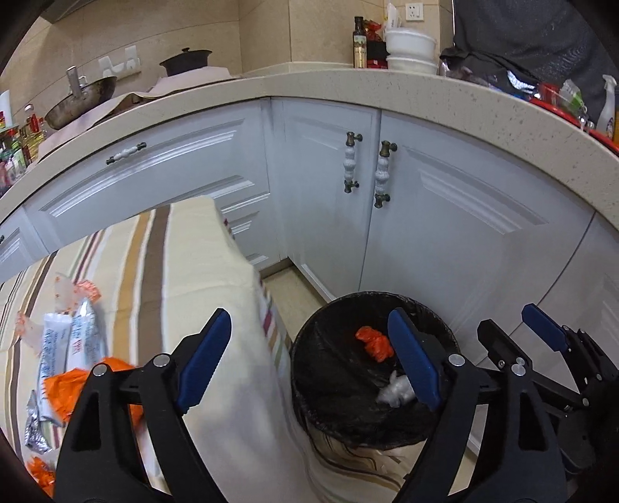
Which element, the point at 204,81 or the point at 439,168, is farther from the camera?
the point at 204,81

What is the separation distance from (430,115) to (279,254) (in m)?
0.799

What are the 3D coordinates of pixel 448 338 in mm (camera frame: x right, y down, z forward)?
(233, 149, 336)

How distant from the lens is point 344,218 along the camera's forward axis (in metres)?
0.535

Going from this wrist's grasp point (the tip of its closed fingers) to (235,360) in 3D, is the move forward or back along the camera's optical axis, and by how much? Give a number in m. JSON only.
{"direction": "forward", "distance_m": 0.023}

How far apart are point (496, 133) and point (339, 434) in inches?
15.38

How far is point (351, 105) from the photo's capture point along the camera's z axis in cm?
36.0

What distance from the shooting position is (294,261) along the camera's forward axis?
95.7cm

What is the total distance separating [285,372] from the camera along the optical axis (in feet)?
0.866

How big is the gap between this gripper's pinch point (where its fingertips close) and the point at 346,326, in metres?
0.313

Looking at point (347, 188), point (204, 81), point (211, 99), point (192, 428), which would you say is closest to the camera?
point (192, 428)

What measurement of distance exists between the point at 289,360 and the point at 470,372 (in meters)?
0.270

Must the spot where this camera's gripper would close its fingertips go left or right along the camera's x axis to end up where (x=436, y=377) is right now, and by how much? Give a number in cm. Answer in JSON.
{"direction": "right", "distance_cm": 4.4}

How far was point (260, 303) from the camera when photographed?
22.8 cm

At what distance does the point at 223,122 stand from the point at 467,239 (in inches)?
24.52

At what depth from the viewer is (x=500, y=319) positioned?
26.8 centimetres

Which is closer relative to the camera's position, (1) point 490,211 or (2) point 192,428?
(2) point 192,428

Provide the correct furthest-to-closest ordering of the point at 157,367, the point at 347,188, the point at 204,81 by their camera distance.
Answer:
the point at 204,81
the point at 347,188
the point at 157,367

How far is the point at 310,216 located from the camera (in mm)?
670

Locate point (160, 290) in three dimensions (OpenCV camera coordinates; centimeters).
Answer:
(-15.1, 4.0, 20.3)

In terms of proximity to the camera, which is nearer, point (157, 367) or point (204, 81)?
point (157, 367)

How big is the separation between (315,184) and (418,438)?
0.559 m

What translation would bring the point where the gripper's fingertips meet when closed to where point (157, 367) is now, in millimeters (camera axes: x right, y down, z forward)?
(-55, 7, -66)

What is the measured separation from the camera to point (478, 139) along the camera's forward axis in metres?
0.211

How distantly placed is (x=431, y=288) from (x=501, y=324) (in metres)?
0.147

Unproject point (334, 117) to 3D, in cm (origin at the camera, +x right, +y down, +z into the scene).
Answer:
(4.6, -25.8, 41.3)

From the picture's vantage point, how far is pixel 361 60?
597mm
